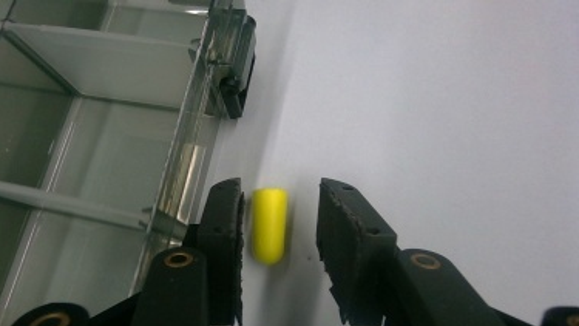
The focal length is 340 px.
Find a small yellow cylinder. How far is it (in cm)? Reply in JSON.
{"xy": [269, 196], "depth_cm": 11.1}
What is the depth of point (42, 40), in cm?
10.4
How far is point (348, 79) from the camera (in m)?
0.133
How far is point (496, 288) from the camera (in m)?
0.110
